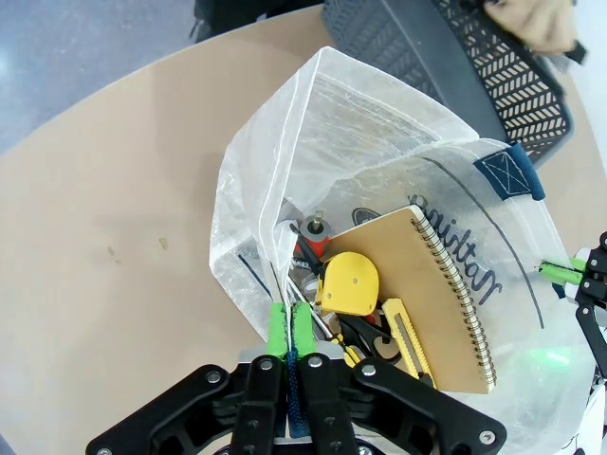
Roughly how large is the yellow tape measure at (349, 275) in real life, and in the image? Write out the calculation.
True span ≈ 5.9 cm
Edge pixels: (345, 314), (352, 252)
Span in pixels = √((352 - 345)² + (314 - 252)²) = 62 px
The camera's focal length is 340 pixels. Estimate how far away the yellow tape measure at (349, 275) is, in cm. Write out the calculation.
Depth = focal length × true span / span in pixels = 340 × 5.9 / 62 = 32.4 cm
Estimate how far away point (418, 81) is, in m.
0.29
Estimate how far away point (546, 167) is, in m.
0.49
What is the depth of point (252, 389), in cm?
8.9
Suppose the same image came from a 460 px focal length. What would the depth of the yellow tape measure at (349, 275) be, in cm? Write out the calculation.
Depth = focal length × true span / span in pixels = 460 × 5.9 / 62 = 43.8 cm
